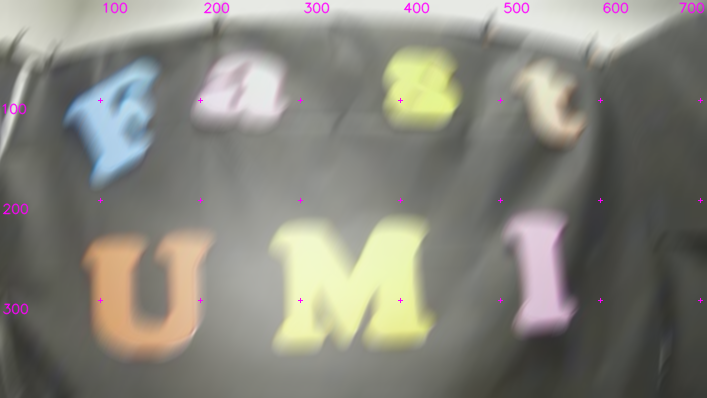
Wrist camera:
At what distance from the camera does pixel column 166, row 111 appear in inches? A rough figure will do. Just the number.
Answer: 37
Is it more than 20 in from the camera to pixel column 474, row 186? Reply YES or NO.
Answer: YES
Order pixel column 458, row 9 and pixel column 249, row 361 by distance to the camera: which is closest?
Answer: pixel column 249, row 361
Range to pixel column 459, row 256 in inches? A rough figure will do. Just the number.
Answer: 35
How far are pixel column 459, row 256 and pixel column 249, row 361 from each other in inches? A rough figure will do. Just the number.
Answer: 21
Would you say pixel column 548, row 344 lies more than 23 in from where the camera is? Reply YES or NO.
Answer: YES
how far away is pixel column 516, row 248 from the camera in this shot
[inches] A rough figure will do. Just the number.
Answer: 36
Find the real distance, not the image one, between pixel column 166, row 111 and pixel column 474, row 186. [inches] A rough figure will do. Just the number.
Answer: 31
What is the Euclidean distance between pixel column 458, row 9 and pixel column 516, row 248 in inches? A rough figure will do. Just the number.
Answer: 35
